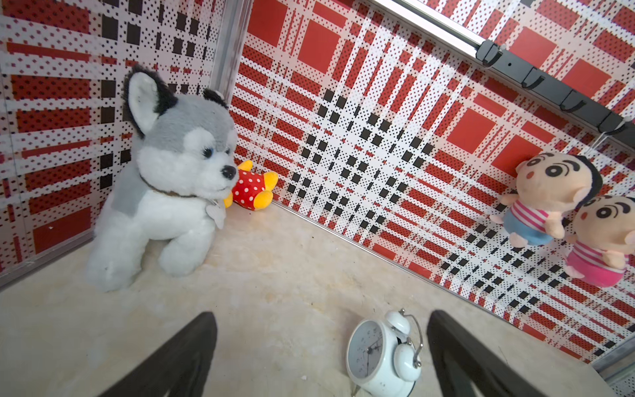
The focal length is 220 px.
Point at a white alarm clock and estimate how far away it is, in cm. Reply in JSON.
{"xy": [382, 356], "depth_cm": 25.8}
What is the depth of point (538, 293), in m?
0.614
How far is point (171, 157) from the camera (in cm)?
22.8
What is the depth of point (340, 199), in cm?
60.0
